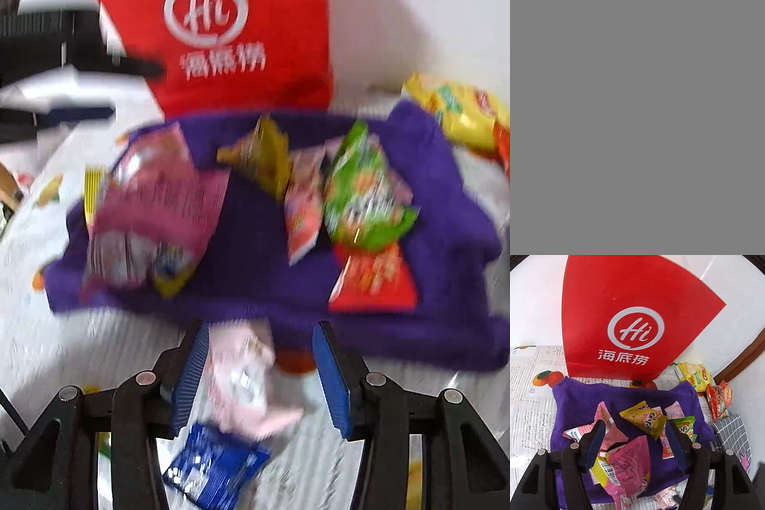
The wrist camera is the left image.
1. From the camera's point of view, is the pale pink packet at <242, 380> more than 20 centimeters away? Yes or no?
no
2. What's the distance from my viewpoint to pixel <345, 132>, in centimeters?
From the viewpoint of this photo, pixel <345, 132> is 23.1 centimeters away.
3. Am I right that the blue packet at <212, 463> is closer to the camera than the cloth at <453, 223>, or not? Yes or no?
yes
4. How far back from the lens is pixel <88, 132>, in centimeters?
The estimated depth of pixel <88, 132> from the camera is 40.0 centimeters.
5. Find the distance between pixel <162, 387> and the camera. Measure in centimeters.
From the viewpoint of this photo, pixel <162, 387> is 7.4 centimeters away.
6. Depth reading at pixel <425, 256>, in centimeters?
The distance from the camera to pixel <425, 256> is 17.5 centimeters.
